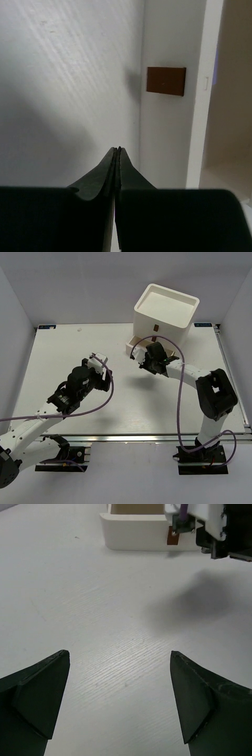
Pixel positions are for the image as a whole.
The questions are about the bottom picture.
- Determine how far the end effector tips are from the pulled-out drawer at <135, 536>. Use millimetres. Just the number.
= 313
